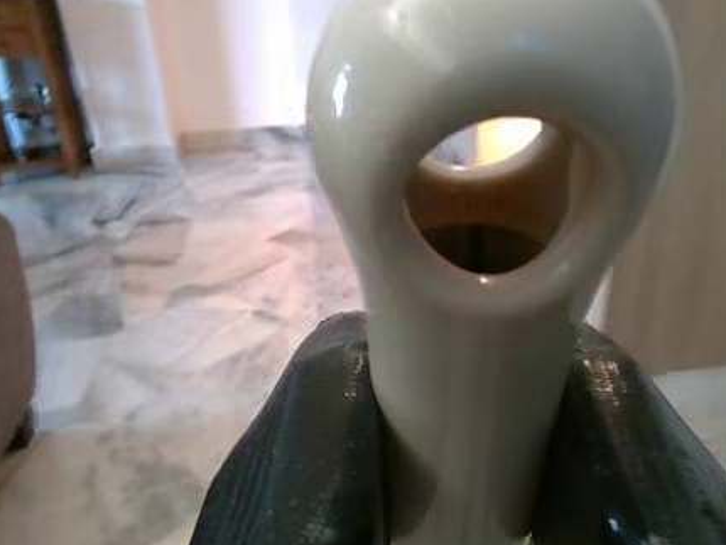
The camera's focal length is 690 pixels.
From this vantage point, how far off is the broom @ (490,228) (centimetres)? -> It's 7.0 centimetres away.
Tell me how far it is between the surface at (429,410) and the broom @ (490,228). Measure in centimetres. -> 1.9 centimetres
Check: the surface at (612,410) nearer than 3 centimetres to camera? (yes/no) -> No.
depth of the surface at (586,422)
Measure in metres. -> I'd say 0.069 metres.
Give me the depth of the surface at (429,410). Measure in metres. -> That's 0.067 metres.
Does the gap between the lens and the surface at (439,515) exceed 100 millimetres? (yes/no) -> No.
